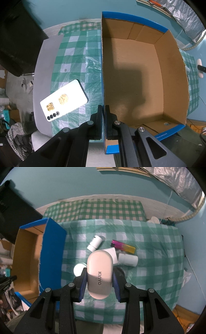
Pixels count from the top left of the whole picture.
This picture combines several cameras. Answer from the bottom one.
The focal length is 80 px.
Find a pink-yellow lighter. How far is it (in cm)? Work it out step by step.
Position in the image: (123, 246)
Edges: (111, 242), (135, 251)
Span in the image = sqrt((135 - 111)^2 + (251 - 242)^2) = 26 px
True span ≈ 8.1 cm
Distance = focal length * true span / span in the image = 80 * 8.1 / 26 = 24.9 cm
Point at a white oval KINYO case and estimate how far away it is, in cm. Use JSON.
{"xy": [100, 273], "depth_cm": 9.9}
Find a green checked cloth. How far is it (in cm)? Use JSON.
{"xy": [148, 239], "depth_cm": 24.4}
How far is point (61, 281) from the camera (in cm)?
25.2
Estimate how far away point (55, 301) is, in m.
0.059
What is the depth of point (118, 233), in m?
0.263
